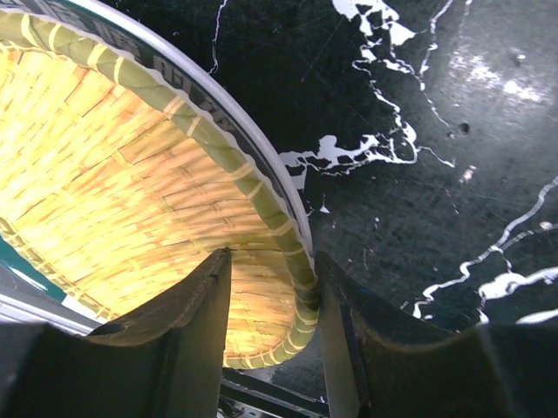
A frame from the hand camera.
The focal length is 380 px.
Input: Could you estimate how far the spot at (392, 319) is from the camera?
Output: ~3.1in
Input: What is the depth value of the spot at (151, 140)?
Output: ~5.2in
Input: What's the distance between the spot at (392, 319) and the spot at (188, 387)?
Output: ~1.7in
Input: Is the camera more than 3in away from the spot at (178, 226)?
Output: yes
